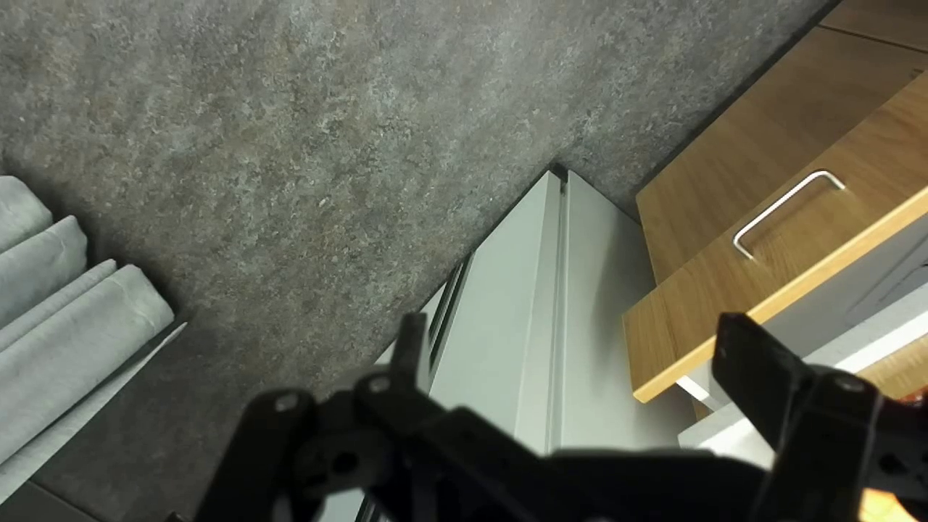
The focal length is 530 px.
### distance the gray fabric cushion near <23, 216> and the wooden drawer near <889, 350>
Roughly 204.2 centimetres

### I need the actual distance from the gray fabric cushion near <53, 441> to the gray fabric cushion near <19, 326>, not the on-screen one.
Roughly 32.1 centimetres

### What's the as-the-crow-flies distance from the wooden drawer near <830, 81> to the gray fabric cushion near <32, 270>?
Roughly 197.7 centimetres

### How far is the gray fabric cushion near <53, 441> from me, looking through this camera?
Roughly 136.3 centimetres

